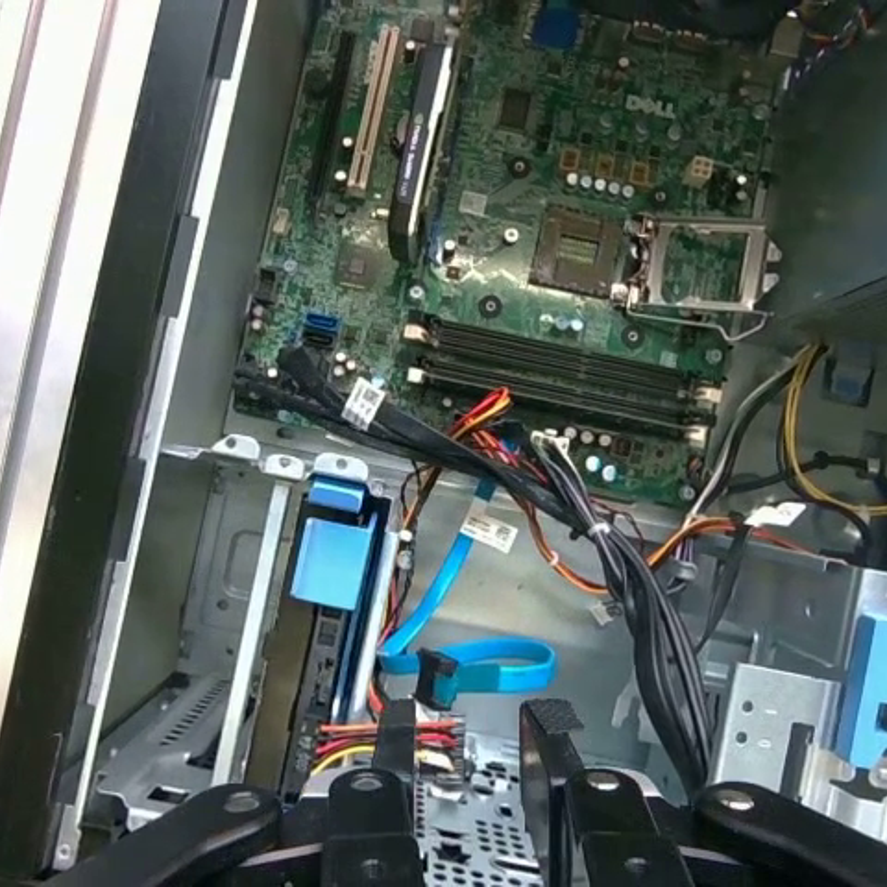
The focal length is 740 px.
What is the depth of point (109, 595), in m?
0.22
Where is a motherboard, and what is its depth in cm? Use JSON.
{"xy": [522, 189], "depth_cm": 37.8}
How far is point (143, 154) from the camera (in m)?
0.22
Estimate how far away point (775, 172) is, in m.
0.38
